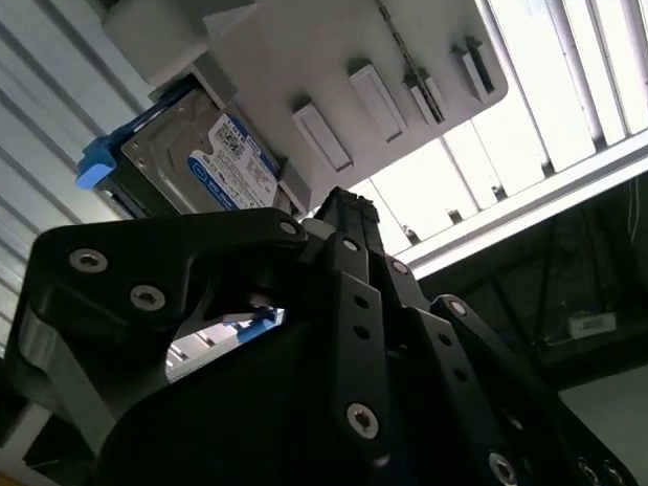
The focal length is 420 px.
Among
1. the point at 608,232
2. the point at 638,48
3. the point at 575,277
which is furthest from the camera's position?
the point at 575,277

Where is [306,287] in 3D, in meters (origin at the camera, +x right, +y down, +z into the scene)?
(-0.005, 0.011, 0.107)

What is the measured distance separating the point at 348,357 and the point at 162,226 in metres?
0.048

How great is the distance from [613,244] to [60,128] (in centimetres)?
149.9

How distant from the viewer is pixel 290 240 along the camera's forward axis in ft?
0.355

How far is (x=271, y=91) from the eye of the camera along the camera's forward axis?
0.290 meters

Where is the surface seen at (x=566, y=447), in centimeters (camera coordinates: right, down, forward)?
(4.9, 4.1, 8.4)

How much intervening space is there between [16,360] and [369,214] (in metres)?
0.116

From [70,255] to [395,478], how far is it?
0.211 ft

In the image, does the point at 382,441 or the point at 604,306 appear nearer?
the point at 382,441

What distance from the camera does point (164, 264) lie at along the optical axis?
8.1 cm

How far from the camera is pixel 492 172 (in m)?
0.332

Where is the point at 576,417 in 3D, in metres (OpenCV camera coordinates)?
(0.057, 0.039, 0.093)

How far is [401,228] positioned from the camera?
36.1cm

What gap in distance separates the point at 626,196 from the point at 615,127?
3.742 feet

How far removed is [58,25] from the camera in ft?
0.908

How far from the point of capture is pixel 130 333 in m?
0.067

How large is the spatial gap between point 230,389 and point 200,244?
0.035 metres

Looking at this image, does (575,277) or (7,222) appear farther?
(575,277)

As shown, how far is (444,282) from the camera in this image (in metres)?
1.374

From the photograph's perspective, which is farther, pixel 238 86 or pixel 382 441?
pixel 238 86

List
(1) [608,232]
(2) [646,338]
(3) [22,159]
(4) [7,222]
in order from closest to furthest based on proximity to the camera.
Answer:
(3) [22,159]
(4) [7,222]
(1) [608,232]
(2) [646,338]

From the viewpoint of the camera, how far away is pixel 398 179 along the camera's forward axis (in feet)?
1.100
